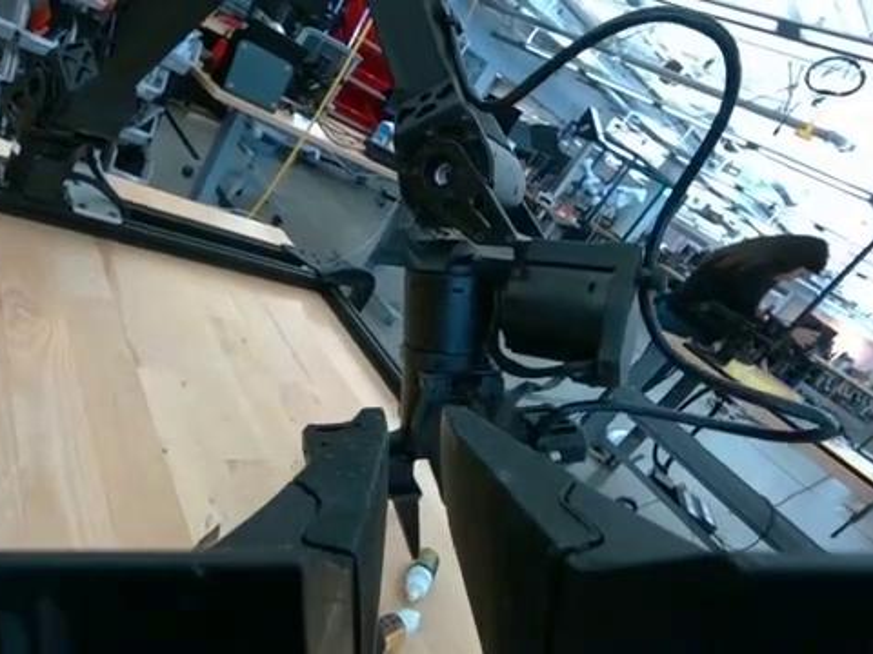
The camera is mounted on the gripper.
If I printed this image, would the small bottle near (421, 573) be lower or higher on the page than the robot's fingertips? lower
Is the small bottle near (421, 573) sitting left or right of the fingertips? right
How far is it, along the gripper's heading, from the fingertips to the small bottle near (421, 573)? about 24.0 cm
